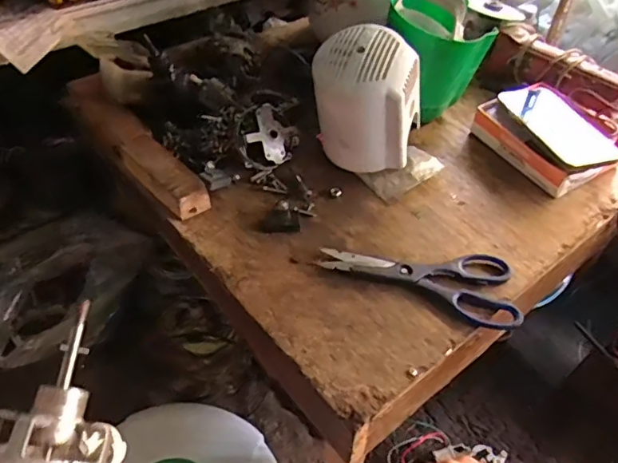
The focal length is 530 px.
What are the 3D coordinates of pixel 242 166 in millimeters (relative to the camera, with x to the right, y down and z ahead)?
(-83, -81, 659)

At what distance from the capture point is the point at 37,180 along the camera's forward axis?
36.75 inches

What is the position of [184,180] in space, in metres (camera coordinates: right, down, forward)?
(-0.139, -0.056, 0.591)

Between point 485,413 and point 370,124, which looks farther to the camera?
point 485,413

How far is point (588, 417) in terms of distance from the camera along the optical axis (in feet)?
2.54

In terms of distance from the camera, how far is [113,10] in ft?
2.43

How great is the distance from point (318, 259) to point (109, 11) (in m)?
0.47

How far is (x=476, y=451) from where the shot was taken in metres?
0.71

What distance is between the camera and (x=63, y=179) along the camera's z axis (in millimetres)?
930

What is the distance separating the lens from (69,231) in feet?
2.52

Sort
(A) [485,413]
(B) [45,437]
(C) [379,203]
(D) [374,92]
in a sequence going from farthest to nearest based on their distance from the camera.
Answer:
(A) [485,413]
(C) [379,203]
(D) [374,92]
(B) [45,437]

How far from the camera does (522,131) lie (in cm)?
67.6

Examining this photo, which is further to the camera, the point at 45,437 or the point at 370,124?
the point at 370,124

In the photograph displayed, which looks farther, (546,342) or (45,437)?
(546,342)

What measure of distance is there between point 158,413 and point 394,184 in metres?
0.45

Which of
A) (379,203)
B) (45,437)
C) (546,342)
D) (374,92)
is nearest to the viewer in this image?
(45,437)

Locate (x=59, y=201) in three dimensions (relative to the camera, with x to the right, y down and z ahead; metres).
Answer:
(-0.444, -0.053, 0.945)

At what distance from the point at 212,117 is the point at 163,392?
0.42 m

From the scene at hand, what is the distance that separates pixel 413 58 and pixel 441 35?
92 mm

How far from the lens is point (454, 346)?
20.31 inches

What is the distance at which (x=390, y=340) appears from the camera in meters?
0.51

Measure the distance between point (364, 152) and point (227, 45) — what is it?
249 mm

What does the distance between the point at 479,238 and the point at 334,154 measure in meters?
0.20
